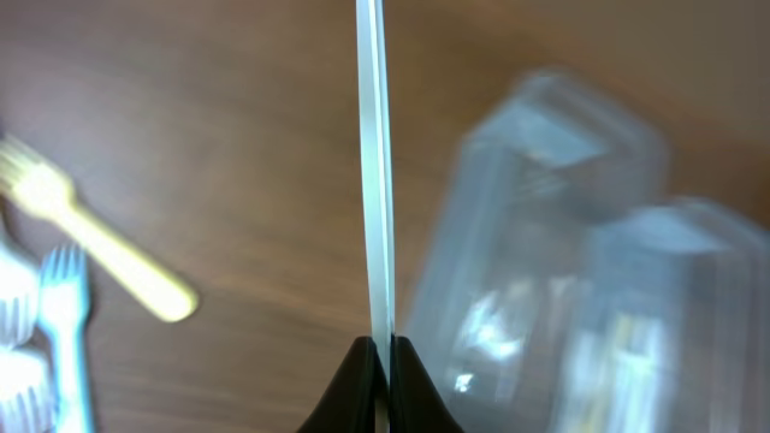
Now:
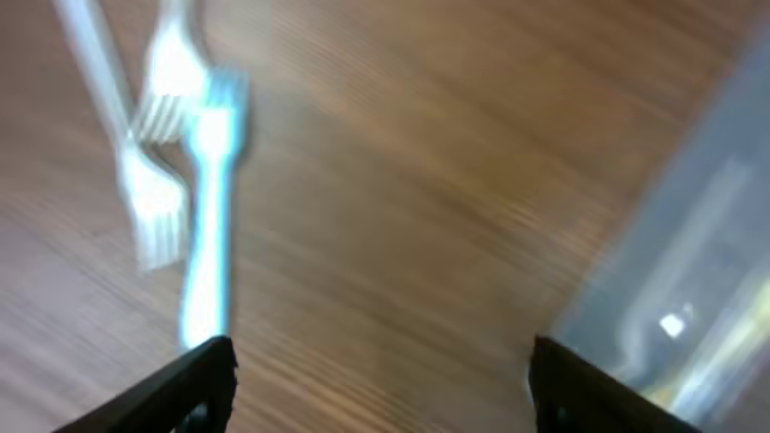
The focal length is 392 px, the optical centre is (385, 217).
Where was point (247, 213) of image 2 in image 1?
[104, 364]
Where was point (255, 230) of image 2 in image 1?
[114, 377]
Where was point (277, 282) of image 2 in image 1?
[141, 417]
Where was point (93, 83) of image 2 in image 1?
out of view
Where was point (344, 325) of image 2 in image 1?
out of view
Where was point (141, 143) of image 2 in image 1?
out of view
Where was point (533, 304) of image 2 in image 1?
hidden
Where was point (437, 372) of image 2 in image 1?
out of view
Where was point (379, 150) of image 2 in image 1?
[216, 286]
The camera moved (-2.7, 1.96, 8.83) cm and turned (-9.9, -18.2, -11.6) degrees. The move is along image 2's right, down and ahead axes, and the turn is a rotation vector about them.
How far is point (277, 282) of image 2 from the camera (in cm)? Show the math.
Match in image 1: (141, 417)
Lens distortion: small
Without the rotation = (141, 417) rotated by (9.9, 18.2, 11.6) degrees = (276, 287)
Shift in y = 287 - 282 = 5 px, too small to triangulate
Estimated depth ≈ 22.1 cm
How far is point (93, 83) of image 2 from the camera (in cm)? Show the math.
Match in image 1: out of view, so can't triangulate
Estimated depth ≈ 21.2 cm
